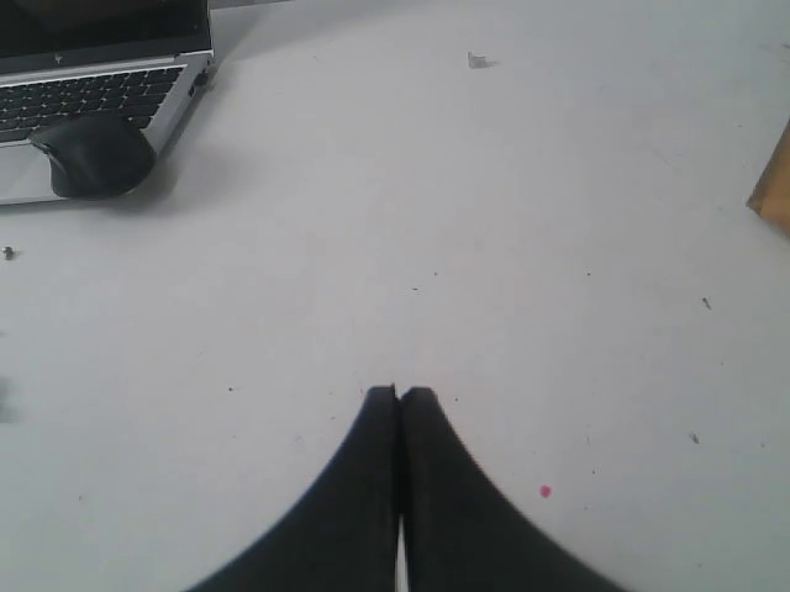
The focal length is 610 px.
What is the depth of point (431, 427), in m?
0.098
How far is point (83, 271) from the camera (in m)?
0.355
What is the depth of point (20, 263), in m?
0.369
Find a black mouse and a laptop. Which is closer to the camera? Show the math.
Black mouse: at (96, 156), depth ≈ 38.1 cm
Laptop: at (99, 74), depth ≈ 53.3 cm
Comparison: 38.1 < 53.3
Closer: black mouse
